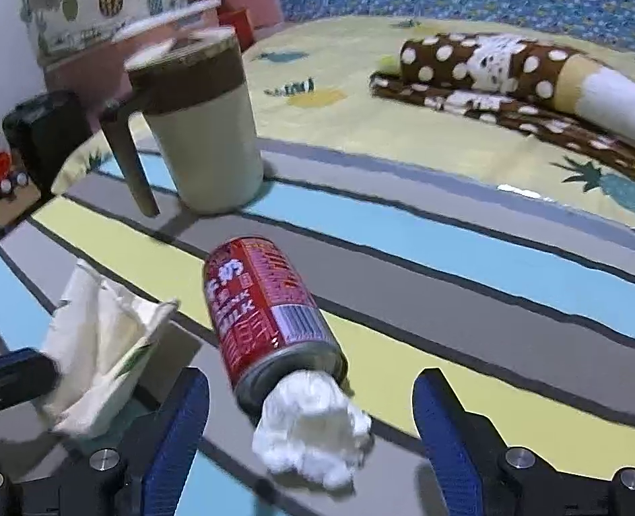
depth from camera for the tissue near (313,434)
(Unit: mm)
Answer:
152 millimetres
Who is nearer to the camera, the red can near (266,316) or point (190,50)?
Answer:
the red can near (266,316)
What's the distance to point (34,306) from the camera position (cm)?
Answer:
27.5 centimetres
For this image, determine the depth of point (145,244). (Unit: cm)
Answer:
31.3 centimetres
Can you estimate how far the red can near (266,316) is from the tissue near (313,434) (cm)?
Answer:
5.2 centimetres
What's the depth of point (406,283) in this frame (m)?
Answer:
0.241 metres
